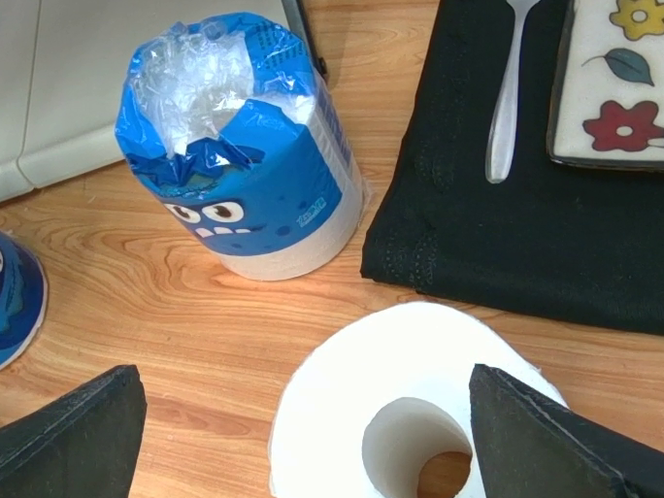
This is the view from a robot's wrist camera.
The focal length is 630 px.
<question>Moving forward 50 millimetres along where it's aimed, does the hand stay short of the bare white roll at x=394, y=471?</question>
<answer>Nope.</answer>
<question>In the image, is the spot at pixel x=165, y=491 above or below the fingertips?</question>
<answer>Below.</answer>
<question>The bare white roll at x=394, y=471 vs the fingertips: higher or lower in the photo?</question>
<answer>Lower.</answer>
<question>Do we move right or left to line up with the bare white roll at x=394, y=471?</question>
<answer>Right.</answer>
